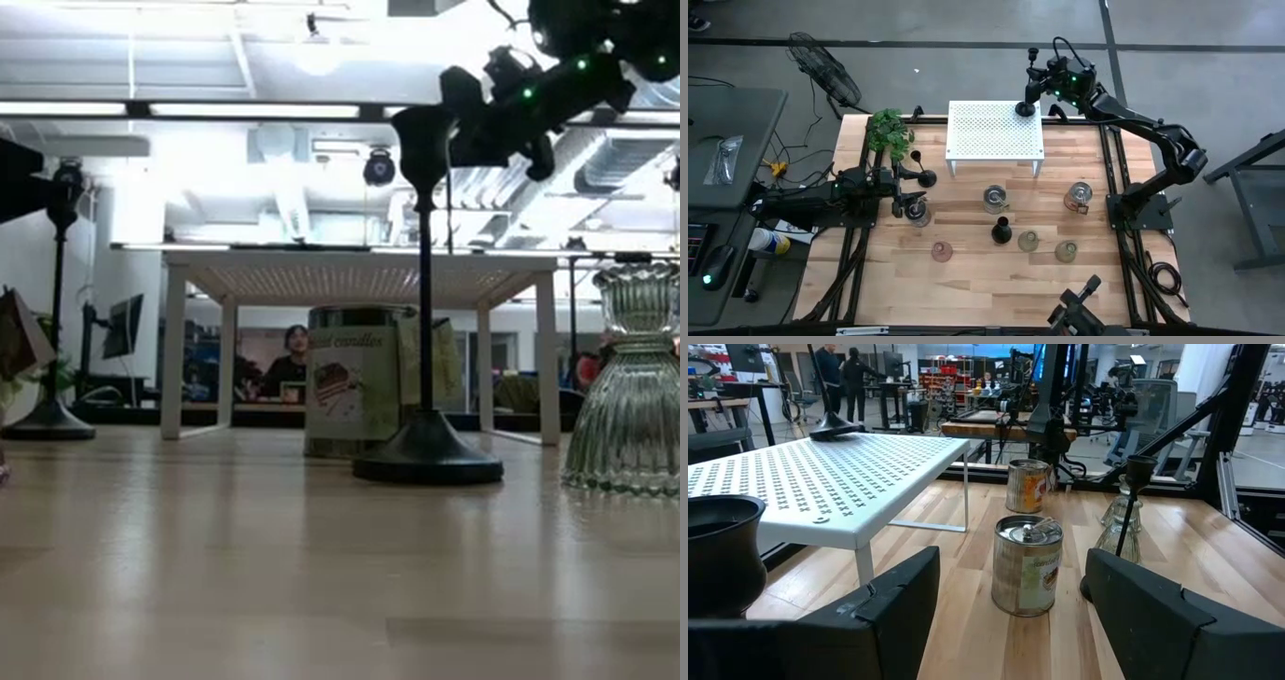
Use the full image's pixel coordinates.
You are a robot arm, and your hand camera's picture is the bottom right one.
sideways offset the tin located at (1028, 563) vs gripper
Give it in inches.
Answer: 1.2in right.
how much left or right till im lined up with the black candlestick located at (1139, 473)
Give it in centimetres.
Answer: 14.5cm right.
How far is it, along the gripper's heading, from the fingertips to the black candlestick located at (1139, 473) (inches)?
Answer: 8.3in.
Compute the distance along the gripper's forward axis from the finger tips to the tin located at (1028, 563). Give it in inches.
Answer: 6.8in.
